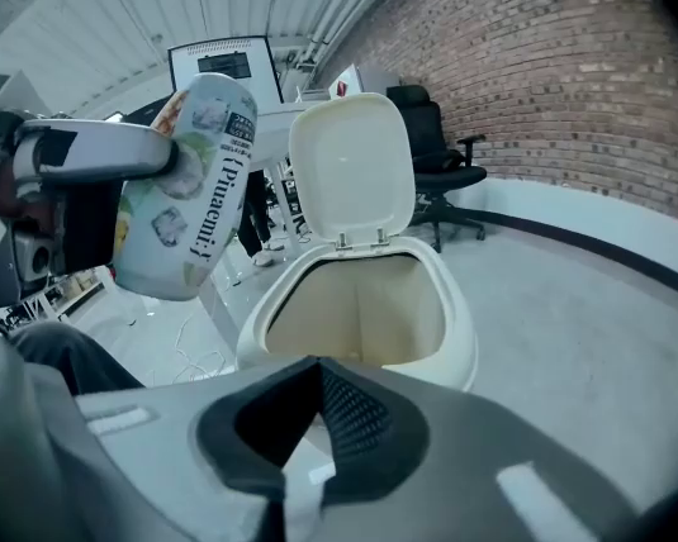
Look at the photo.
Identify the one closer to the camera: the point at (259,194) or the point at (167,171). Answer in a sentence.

The point at (167,171) sits closer.

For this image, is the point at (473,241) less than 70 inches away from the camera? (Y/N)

Y

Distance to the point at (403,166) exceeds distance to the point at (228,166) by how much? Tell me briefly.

Around 6.6 inches, I think.

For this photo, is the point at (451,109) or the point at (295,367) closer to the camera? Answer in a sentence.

The point at (295,367) is closer to the camera.

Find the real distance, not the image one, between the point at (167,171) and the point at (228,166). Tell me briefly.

Best guess: 1.4 inches.

